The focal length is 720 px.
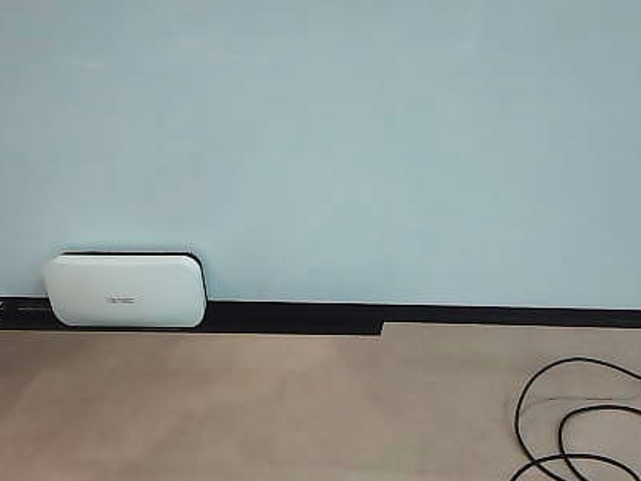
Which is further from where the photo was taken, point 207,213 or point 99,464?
point 99,464

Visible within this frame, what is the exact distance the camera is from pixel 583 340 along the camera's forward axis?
1.68m

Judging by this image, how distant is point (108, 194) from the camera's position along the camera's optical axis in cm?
56.9

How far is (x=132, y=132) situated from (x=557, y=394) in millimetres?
1231

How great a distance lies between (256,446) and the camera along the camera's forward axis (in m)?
1.44

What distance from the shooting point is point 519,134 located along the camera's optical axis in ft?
1.65

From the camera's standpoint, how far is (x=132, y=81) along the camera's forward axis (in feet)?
1.72

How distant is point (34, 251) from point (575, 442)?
1130 millimetres

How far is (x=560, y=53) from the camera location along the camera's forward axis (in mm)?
475

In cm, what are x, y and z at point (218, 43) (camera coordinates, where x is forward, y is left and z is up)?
(50.4, 7.0, 13.5)

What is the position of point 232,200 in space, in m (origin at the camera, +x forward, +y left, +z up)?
(0.556, 0.068, 0.030)

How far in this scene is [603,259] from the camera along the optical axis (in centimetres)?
53.4

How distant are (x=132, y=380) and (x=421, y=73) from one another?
1.36 m

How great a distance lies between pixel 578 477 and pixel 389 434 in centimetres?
36.0

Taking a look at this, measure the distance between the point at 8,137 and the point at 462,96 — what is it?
0.34m

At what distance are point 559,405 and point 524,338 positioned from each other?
251 mm

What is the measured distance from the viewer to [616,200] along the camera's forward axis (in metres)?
0.51

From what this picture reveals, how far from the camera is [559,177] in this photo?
0.51 metres

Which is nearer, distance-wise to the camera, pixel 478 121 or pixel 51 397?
pixel 478 121

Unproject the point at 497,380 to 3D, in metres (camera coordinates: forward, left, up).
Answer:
(1.569, -0.387, -0.306)

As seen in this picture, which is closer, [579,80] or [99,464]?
[579,80]
